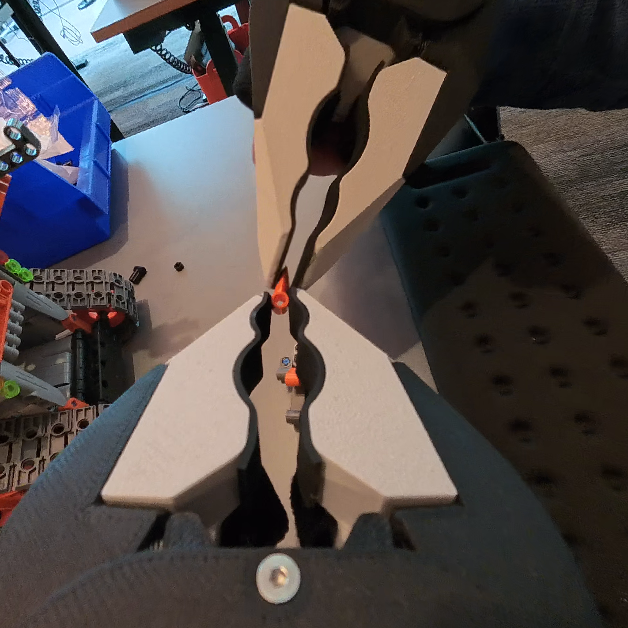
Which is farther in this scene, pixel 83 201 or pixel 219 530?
pixel 83 201

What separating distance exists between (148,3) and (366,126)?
58.87 inches

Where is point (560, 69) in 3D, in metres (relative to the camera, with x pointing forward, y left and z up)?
(0.236, -0.144, 0.144)

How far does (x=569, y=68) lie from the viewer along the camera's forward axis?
0.775 feet

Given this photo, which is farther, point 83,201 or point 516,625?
point 83,201

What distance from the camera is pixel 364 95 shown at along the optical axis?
0.469ft

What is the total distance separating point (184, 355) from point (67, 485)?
0.04 m

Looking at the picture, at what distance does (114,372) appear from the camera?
22.7 centimetres

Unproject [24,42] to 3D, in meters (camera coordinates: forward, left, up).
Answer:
(3.446, 2.922, 2.700)

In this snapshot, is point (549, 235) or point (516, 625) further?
point (549, 235)

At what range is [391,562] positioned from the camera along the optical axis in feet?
0.16

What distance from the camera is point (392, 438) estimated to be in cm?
7.5

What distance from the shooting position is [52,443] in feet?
0.55

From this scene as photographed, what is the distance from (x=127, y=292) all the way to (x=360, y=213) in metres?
0.20

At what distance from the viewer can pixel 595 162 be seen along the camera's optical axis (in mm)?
1254

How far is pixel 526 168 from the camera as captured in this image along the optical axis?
244 millimetres

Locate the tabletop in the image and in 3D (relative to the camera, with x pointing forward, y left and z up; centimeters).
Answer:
[188,183], at (36.5, 13.3, 13.3)

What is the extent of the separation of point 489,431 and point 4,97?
0.55 meters
